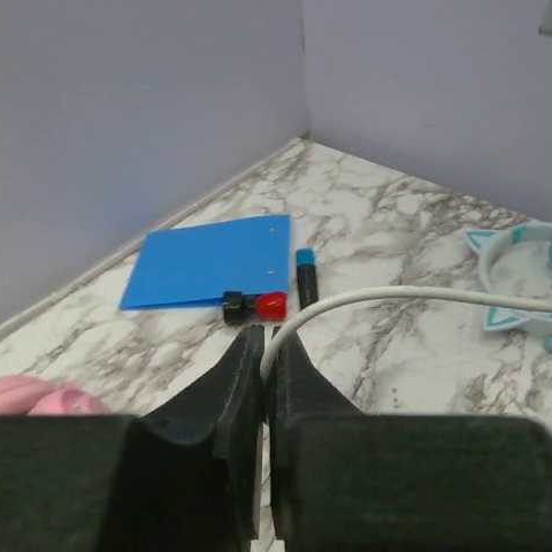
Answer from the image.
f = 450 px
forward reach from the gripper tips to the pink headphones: 10 cm.
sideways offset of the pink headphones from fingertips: 24 cm to the left.
